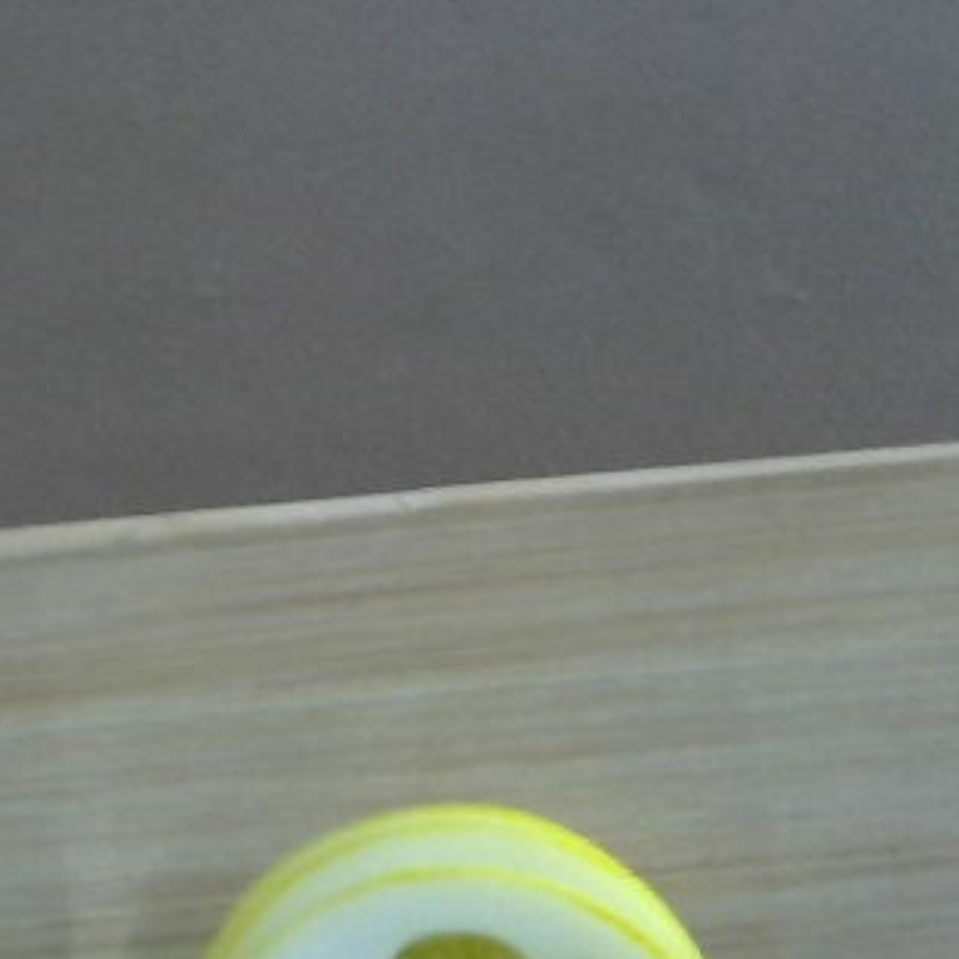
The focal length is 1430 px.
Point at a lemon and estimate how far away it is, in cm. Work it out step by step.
Location: (460, 908)
Edges: (235, 909), (667, 909)
Size in the image = 667 - 235 = 432 px
True size ≈ 4.3 cm
Distance = focal length · true size / size in the image = 1430 · 4.3 / 432 = 14.2 cm
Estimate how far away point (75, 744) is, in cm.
16.1
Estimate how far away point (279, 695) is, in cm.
16.1
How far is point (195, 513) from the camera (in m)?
0.183
